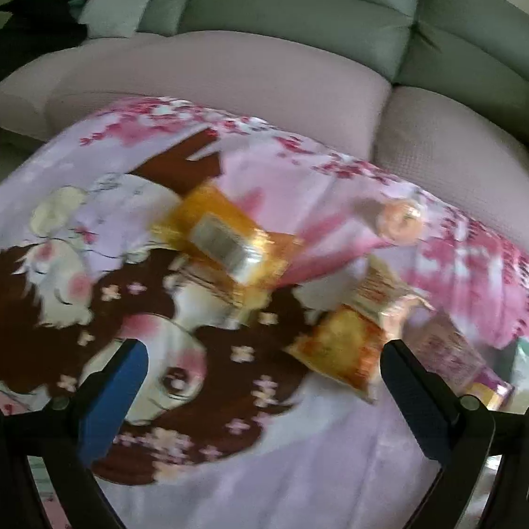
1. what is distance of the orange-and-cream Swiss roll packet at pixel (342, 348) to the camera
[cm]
17.0 cm.
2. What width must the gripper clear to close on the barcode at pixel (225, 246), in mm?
22 mm.
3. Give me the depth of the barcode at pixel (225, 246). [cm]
17.9 cm.
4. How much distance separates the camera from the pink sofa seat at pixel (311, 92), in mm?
453 mm.
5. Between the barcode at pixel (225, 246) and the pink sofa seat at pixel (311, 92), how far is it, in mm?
420 mm.
